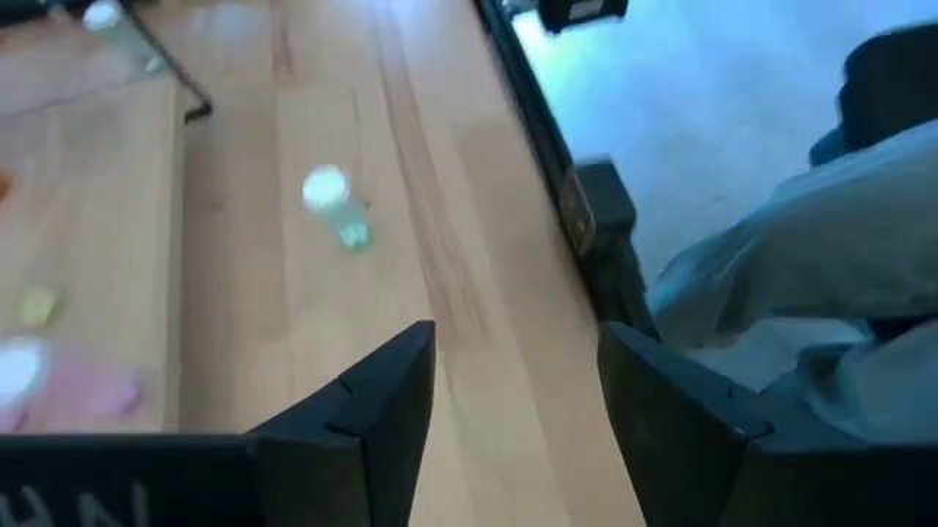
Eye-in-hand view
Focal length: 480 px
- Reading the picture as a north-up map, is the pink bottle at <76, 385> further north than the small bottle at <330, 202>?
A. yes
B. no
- B
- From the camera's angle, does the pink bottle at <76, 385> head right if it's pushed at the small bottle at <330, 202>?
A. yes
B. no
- A
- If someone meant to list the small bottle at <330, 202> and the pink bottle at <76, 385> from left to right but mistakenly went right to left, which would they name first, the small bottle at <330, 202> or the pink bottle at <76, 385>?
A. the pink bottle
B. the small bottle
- B
